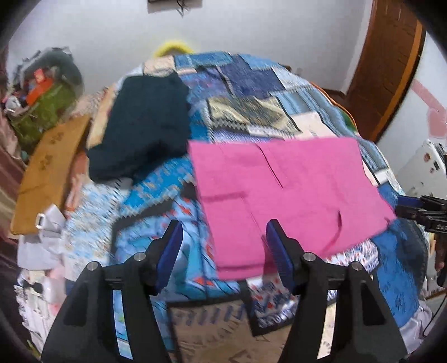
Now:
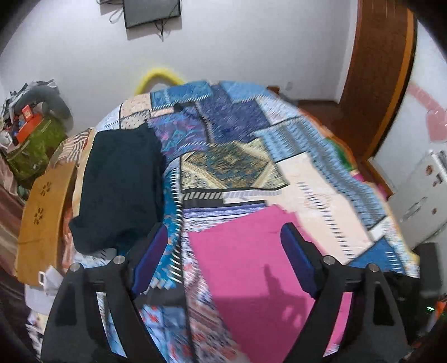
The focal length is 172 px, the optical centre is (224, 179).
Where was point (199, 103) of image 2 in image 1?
[220, 67]
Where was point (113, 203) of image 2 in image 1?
[143, 124]
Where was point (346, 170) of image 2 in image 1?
[351, 130]
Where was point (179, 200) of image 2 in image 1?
[209, 124]
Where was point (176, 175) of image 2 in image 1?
[204, 108]
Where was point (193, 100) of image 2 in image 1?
[214, 64]
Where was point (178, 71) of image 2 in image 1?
[194, 46]
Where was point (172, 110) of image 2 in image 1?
[194, 70]
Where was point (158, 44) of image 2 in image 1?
[177, 19]
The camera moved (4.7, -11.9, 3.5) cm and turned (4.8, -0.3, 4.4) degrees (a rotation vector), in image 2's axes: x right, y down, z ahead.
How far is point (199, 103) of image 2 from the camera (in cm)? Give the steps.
Match in image 1: (220, 67)
Lens distortion: too large to triangulate
Depth by eye ≈ 59.6 cm
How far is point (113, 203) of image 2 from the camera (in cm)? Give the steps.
Match in image 1: (143, 124)
Lens distortion: too large to triangulate
Depth by eye ≈ 28.2 cm
